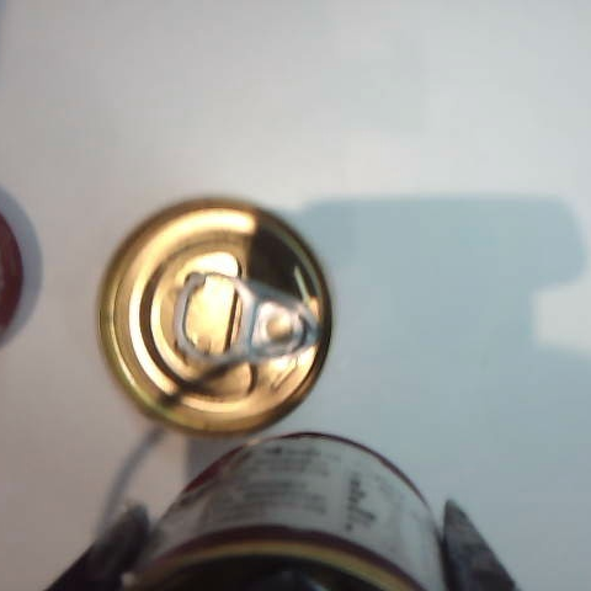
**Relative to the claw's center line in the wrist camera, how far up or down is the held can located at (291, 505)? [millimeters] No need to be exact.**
You need 18 mm up.

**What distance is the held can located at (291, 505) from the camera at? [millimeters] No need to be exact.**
It's 76 mm away.

